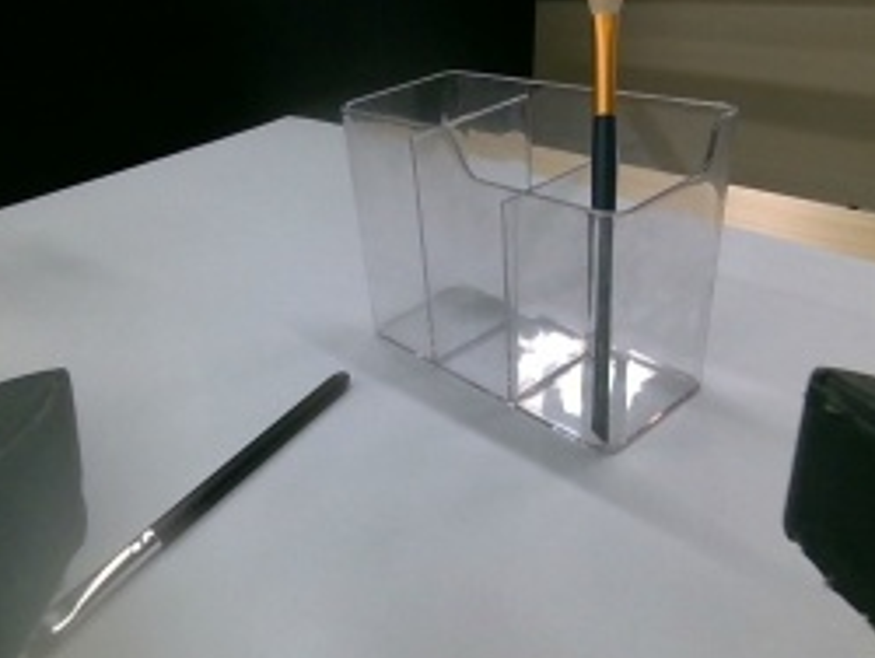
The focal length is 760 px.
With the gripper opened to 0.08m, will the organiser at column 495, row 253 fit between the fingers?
No
